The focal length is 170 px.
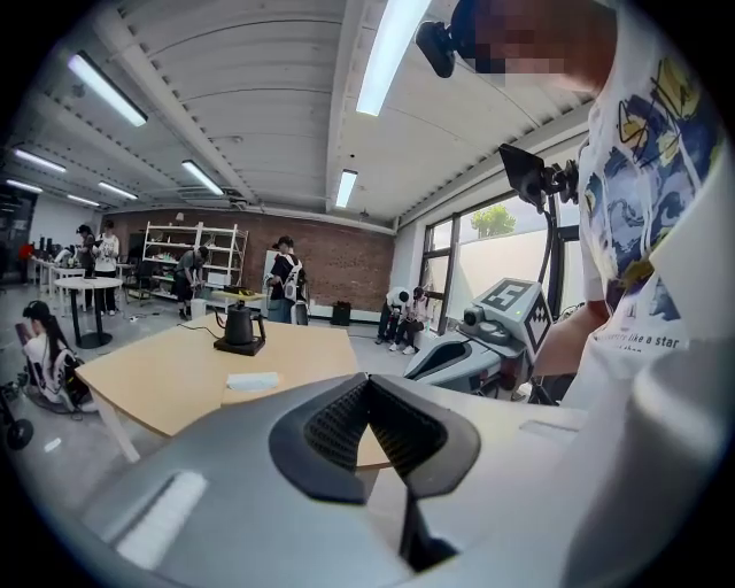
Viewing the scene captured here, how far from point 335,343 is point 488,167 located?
2533mm

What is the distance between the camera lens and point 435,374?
154 mm

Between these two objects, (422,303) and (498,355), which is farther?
(422,303)

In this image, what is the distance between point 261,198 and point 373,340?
4248 millimetres

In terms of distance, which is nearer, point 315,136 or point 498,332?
point 498,332

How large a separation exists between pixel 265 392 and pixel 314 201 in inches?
167.19

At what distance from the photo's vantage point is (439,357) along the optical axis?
19.4cm

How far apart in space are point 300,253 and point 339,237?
1058mm

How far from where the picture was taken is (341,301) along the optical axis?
14.574 feet

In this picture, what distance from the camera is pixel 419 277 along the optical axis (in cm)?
367.2

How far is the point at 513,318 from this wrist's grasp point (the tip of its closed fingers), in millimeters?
141

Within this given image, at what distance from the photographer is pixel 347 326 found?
4076 millimetres

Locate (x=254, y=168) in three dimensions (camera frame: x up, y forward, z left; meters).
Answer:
(2.176, 2.356, 1.974)

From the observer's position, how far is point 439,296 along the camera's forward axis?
3023 mm

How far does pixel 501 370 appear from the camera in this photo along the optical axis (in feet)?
0.478

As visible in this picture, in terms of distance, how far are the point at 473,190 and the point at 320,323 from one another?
3.940 meters

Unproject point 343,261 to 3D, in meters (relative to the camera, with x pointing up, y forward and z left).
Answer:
(0.774, 4.362, 0.577)

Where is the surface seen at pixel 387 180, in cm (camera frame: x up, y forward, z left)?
(186.5, 262.0, -35.4)

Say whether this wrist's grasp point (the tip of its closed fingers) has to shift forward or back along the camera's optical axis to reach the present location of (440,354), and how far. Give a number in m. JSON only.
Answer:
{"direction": "forward", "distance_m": 0.084}

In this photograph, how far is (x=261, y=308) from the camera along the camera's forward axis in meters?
3.485

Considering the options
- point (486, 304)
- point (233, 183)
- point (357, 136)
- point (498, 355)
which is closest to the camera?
point (498, 355)

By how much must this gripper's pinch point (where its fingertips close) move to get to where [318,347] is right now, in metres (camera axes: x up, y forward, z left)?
(-0.249, 0.784, 0.266)

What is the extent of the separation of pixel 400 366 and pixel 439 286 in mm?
1664

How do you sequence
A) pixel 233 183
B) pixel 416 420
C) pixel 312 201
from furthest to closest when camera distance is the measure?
pixel 312 201 > pixel 233 183 > pixel 416 420

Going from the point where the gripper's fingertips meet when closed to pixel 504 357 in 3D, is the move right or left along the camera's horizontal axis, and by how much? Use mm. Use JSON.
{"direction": "right", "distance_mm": 128}

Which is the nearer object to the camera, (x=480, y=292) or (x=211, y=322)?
(x=211, y=322)

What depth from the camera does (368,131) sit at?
1.579 metres
